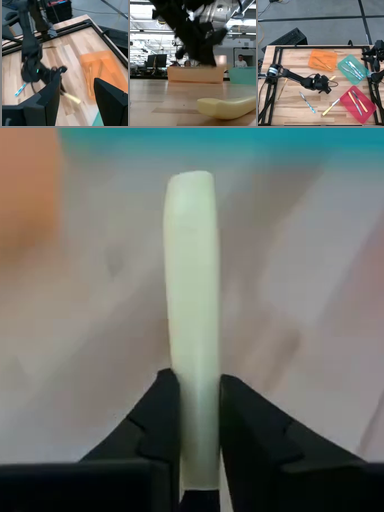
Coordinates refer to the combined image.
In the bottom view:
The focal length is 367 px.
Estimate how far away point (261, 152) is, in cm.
23.2
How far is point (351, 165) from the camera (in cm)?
23.5
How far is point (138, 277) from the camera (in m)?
0.18
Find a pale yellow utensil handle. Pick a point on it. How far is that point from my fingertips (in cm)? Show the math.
Where the fingertips would meet: pixel (199, 390), depth ≈ 11.0 cm
Pale yellow utensil handle: pixel (193, 314), depth ≈ 9.2 cm
Forward = object depth − fingertip depth = 9.2 − 11.0 = -1.8 cm
Right of the fingertips ≈ -0.3 cm
Down from the fingertips ≈ -2.2 cm
Distance = √(forward² + right² + down²) = √((-1.8)² + (-0.3)² + (-2.2)²) = 2.9 cm
